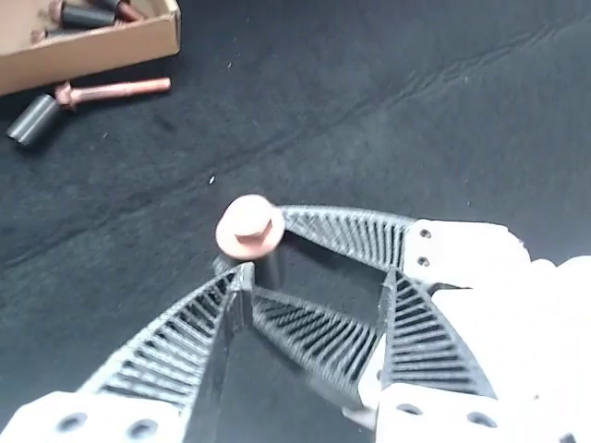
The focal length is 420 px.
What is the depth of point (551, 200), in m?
0.342
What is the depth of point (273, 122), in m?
0.322
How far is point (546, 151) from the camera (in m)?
0.360
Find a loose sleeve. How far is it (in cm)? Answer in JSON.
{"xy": [34, 119], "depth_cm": 27.4}
